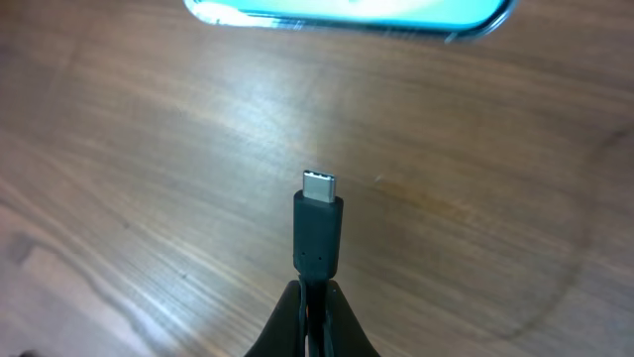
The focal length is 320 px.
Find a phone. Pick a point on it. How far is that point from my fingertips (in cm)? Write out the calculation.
Where the fingertips would meet: at (313, 295), depth ≈ 9.5 cm
Phone: at (452, 19), depth ≈ 32.3 cm
Forward = object depth - fingertip depth = 32.3 - 9.5 = 22.8 cm
Right of the fingertips ≈ 14.0 cm
Down from the fingertips ≈ -19.5 cm
Straight-line distance = √(forward² + right² + down²) = √(22.8² + 14.0² + (-19.5)²) = 33.1 cm
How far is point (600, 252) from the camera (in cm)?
25.8
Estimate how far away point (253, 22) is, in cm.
38.8
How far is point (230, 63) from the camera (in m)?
0.386
